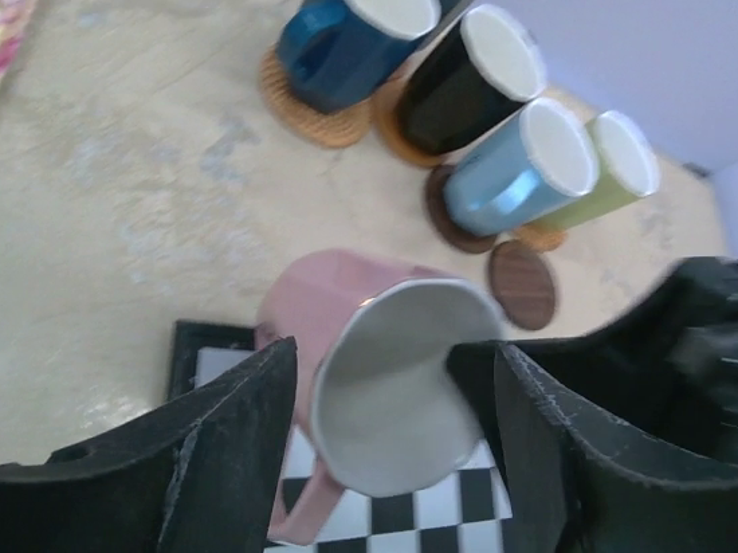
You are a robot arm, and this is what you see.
Seen in the photo, is the pale green cup at (x=631, y=177) positioned left or right of the dark blue cup at (x=368, y=11)?
(A) right (B) left
Answer: A
how far and which way, in camera directions (left/right, up/down, forward/back), is the pale green cup at (x=631, y=177) from the woven coaster at (x=338, y=130)?
(A) 25.5 cm to the right, then 3.1 cm up, then 3.9 cm forward (B) 25.5 cm to the left, then 3.1 cm down, then 3.9 cm forward (C) 25.5 cm to the left, then 3.1 cm up, then 3.9 cm forward (D) 25.5 cm to the right, then 3.1 cm down, then 3.9 cm forward
Answer: D
Does the black cup at (x=485, y=70) need to be pushed right or left to be horizontally centred in the photo?
(A) right (B) left
Answer: B
To get the light blue cup at (x=536, y=165) over to the dark blue cup at (x=368, y=11), would it have to go right or left in the image?
(A) left (B) right
Answer: A
With the gripper fingers opening to 6 cm, is the light blue cup at (x=536, y=165) narrow enough to fit between them?
(A) No (B) Yes
Answer: A
